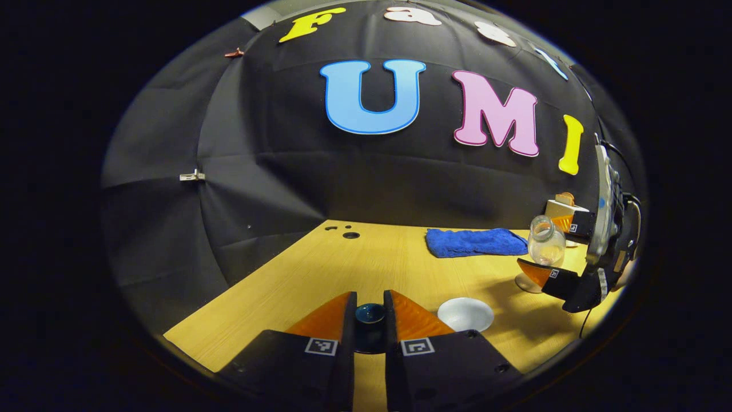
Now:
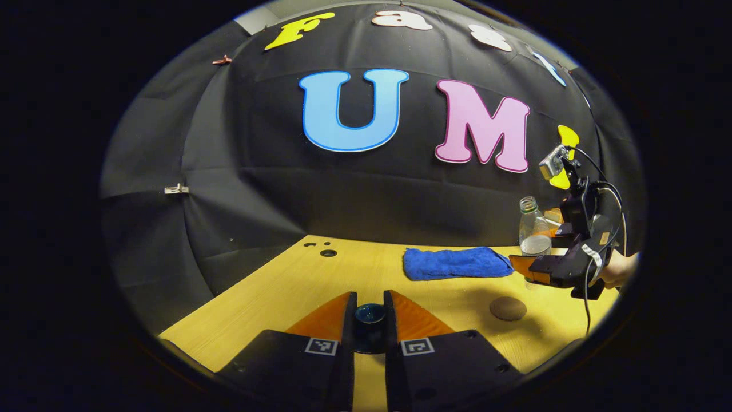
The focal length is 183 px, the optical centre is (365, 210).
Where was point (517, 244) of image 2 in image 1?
[530, 227]
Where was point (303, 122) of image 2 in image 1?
[326, 107]
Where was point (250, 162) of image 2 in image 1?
[269, 147]
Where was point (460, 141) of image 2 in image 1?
[476, 125]
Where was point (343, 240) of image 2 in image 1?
[364, 223]
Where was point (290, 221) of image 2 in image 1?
[311, 205]
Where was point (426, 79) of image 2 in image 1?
[441, 70]
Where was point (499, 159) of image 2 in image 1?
[512, 143]
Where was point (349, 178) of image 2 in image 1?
[372, 160]
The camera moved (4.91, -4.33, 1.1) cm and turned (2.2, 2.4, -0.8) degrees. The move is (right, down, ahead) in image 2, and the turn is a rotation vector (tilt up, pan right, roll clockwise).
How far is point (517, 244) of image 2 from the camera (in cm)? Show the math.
Same point in image 1: (530, 227)
Lens distortion: too large to triangulate
Depth by eye ≈ 54.4 cm
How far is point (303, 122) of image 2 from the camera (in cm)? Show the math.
Same point in image 1: (326, 107)
Lens distortion: too large to triangulate
Depth by eye ≈ 47.8 cm
